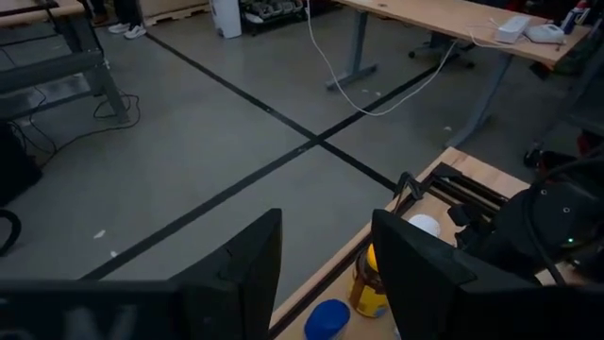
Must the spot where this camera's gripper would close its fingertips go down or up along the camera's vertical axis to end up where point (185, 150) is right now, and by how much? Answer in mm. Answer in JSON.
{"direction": "up", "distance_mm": 176}

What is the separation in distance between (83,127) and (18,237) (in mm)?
1015

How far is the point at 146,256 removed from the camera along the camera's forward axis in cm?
152.9

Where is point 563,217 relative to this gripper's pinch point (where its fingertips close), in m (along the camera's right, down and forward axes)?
(0.225, 0.021, 0.163)

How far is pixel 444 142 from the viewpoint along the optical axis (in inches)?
90.95

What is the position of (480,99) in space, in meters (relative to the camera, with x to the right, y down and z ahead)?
(1.255, -0.520, 2.152)

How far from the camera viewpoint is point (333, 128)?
238.5 centimetres

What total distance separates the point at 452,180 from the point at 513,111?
2.423 meters

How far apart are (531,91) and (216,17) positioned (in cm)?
342.9

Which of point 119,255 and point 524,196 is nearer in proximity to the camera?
point 524,196

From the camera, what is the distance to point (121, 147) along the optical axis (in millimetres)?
2156

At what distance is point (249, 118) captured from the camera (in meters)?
2.461

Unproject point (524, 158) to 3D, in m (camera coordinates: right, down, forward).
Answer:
(1.553, -0.104, 2.133)

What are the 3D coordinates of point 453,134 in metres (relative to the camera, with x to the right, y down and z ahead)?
(1.171, -0.300, 2.384)

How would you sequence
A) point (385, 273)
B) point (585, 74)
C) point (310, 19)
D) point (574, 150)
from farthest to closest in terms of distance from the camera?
point (310, 19), point (574, 150), point (585, 74), point (385, 273)

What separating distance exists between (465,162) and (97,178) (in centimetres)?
206.2

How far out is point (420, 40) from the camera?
3851 mm

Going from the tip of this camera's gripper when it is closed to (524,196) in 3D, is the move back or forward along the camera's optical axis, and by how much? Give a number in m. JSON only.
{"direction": "forward", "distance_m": 0.192}

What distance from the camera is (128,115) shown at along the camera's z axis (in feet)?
8.040

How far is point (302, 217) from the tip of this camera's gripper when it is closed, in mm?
1652

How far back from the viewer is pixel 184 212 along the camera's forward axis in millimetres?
1741

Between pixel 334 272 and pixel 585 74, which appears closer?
pixel 334 272

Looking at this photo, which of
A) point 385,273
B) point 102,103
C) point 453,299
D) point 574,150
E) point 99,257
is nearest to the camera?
point 453,299

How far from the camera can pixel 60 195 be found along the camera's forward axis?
71.23 inches

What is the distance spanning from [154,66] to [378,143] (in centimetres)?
241.0

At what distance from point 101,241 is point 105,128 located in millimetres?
1102

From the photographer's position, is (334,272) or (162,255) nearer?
(334,272)
